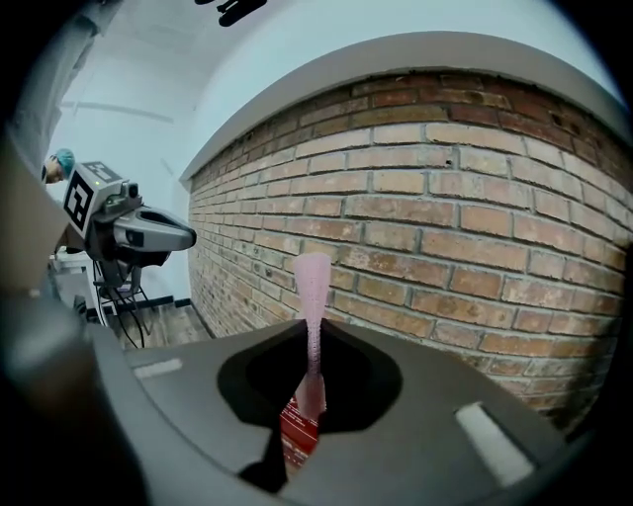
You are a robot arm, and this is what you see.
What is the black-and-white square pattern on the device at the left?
It looks like a printed visual marker, the kind used for tracking.
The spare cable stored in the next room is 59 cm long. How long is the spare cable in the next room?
59 cm
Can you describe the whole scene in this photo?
This is a wide-angle view from a gripper, with a pale pink piece in the middle and a red packet or card with white print just below it. A brick wall fills much of the right side, under a pale upper wall. On the left, there is a device with a black-and-white square marker, and part of a person in a teal head covering is visible behind it.
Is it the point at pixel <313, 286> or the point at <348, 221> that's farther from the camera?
The point at <348, 221>.
